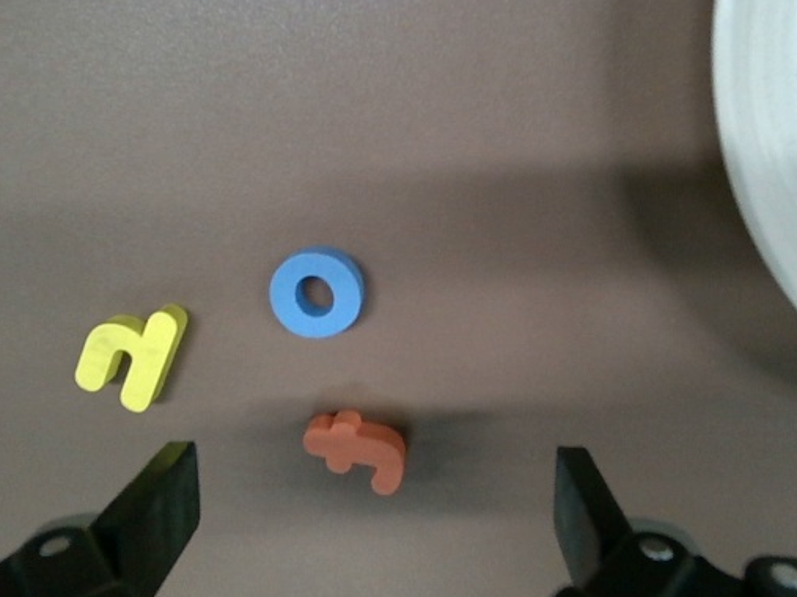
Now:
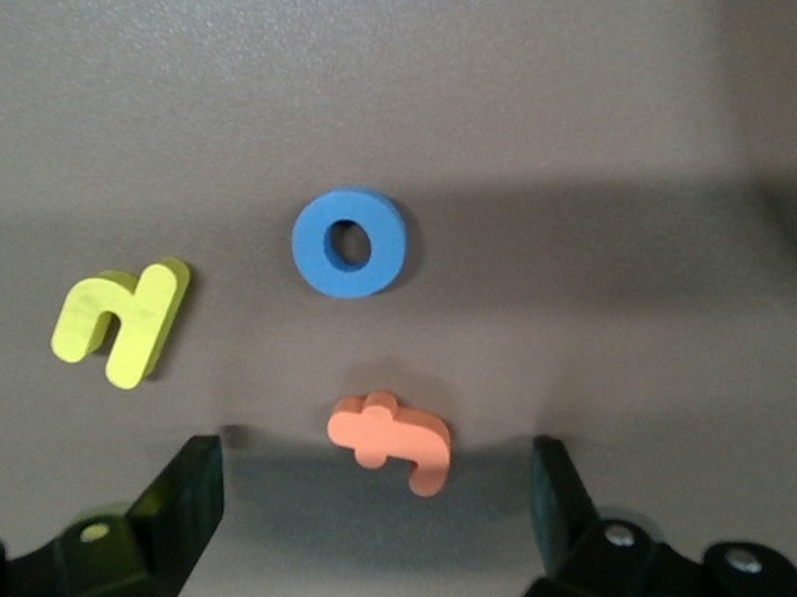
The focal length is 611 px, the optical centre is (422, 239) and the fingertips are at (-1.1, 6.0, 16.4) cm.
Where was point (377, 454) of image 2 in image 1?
[344, 462]
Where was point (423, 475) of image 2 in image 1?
[382, 477]
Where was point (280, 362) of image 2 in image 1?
[264, 386]
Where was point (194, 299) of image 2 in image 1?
[191, 337]
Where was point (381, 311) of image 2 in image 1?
[344, 344]
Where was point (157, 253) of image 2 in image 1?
[160, 300]
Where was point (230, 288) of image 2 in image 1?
[220, 327]
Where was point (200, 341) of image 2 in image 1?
[197, 371]
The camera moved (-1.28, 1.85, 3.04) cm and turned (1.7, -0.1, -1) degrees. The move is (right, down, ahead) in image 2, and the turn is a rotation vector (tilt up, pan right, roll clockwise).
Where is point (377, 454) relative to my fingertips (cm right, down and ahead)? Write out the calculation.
Same point in image 1: (344, 462)
Lens distortion: small
Without the rotation = (344, 462) rotated by (-1.7, 0.1, 1) degrees = (340, 481)
Parallax in x = 340 − 377 = -37 px
Pixels from centre = 340 − 422 = -82 px
Depth = (focal length × move right − pixels from centre × move ahead) ÷ parallax = (611 × (-1.28) − (-82) × 3.04) ÷ (-37) = (-782.08 − (-249.28)) ÷ (-37) = -532.8 ÷ (-37) = 14.4 cm
Right of the camera = (x − centre x) × depth ÷ focal length = (377 − 422) × 14.4 ÷ 611 = -1.1 cm
Down from the camera = (y − centre y) × depth ÷ focal length = (454 − 239) × 14.4 ÷ 611 = 5.1 cm
From the fingertips = (right, down, depth) − fingertips = (-1.1, 5.1, 14.4) − (-1.1, 6.0, 16.4) = (0.0, -0.9, -2.0) cm
Between the fingers? maybe
